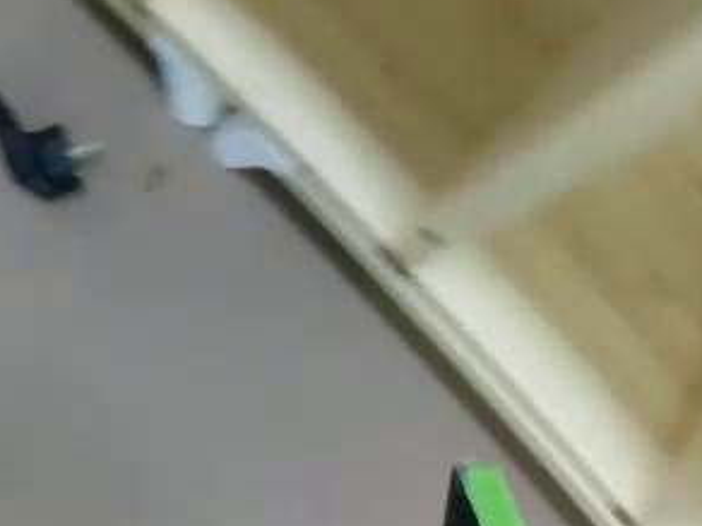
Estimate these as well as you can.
The depth at pixel (424,279) is 0.44 meters.
A straight line from pixel (681,6) to pixel (472,323) would be 0.23 meters long.
Comparing pixel (681,6) and pixel (472,323), the more distant object is pixel (472,323).
